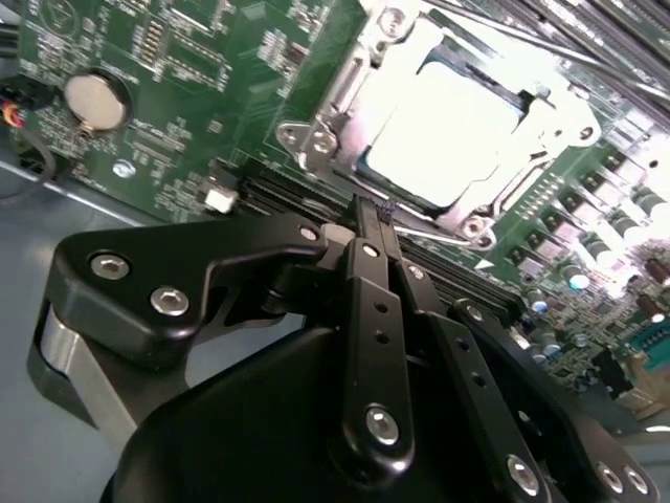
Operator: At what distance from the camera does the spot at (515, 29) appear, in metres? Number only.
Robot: 0.131
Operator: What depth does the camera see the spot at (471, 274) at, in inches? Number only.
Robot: 7.5
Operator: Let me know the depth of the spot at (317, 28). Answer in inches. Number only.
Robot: 5.3
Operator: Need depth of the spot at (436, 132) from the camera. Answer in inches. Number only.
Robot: 5.7
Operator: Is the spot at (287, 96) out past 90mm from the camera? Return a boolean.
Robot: True
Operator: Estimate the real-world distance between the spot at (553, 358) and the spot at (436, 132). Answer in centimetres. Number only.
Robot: 14.9
